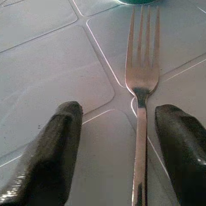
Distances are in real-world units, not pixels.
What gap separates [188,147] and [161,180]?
0.026 meters

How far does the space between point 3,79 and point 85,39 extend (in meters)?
0.076

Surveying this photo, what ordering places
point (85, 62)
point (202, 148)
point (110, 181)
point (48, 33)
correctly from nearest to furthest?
point (202, 148) → point (110, 181) → point (85, 62) → point (48, 33)

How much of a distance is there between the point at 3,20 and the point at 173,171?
0.740 ft

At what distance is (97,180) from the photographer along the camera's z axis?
0.281 ft

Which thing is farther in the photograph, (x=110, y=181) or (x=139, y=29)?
(x=139, y=29)

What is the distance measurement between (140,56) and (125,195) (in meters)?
0.095

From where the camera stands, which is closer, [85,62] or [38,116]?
[38,116]

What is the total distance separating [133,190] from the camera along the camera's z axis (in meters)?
0.082

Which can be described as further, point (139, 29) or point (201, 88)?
point (139, 29)

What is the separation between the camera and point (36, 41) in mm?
161

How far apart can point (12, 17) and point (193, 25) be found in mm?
192

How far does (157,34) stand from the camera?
14.4cm

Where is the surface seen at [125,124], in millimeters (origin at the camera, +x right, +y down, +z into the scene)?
(13, 13, 102)

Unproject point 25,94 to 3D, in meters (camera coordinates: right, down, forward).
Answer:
(-0.056, -0.006, 0.124)

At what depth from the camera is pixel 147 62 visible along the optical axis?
0.418 feet

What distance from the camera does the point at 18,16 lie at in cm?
19.6

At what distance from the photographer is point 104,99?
114 millimetres

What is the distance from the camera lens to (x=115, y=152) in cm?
9.3

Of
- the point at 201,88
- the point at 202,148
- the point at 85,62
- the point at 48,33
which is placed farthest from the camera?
the point at 48,33

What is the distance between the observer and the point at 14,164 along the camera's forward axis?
0.095 m

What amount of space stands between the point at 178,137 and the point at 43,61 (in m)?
0.118

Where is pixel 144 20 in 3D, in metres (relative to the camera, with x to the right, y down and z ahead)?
(0.038, -0.077, 0.159)
